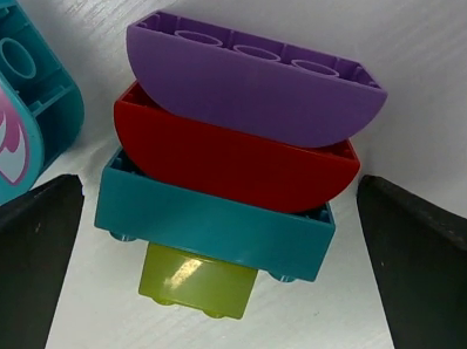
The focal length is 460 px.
i need the depth for the lime green lego
In centimetres, please.
12.9 cm
